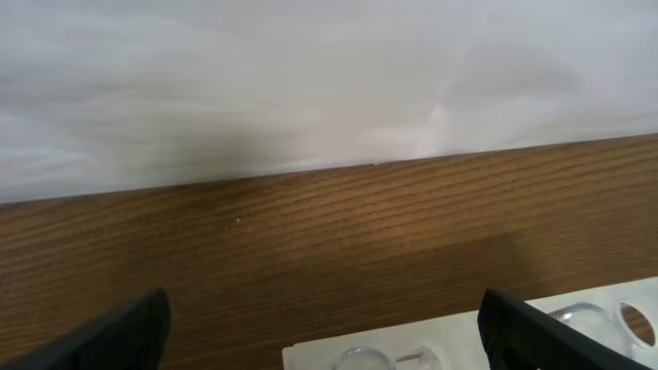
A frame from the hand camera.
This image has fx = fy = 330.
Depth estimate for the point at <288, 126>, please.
approx. 0.232 metres
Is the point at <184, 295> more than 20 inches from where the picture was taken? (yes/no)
no
